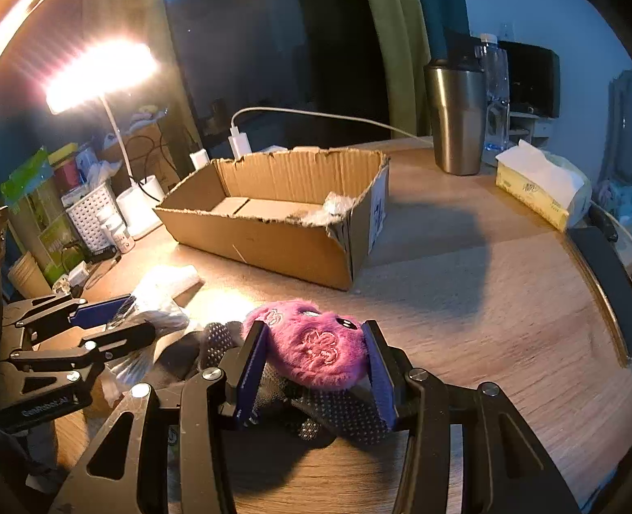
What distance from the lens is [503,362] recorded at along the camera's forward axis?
0.118 metres

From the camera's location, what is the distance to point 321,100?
29.31 inches

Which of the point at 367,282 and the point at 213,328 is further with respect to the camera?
the point at 367,282

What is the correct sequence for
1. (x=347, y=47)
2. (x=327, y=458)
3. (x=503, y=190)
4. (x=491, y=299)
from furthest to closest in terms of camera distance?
(x=347, y=47) > (x=503, y=190) > (x=491, y=299) > (x=327, y=458)

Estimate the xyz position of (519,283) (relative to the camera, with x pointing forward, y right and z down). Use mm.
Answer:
(155, 167, 21)

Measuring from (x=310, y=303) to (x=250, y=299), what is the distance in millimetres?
98

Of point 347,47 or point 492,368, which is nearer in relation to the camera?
point 492,368

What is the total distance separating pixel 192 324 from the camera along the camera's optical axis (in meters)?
0.190

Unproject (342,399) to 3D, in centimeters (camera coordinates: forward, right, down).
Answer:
(12.2, 1.5, 7.8)

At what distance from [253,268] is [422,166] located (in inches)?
11.22

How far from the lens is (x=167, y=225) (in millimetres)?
278

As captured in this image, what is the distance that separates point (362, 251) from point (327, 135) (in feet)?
2.481

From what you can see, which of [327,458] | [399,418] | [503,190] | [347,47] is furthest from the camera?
[347,47]

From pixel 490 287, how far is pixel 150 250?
41.6cm

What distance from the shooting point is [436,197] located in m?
0.269

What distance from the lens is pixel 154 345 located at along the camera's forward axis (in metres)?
0.138

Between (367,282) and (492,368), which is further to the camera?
(367,282)

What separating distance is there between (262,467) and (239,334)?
0.319 ft

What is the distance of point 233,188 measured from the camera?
0.352m

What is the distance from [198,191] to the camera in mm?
326

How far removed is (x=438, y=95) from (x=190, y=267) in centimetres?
35.8

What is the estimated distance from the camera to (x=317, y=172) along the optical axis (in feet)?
0.886

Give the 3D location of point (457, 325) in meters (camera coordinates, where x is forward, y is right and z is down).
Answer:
(0.149, 0.098, 0.047)
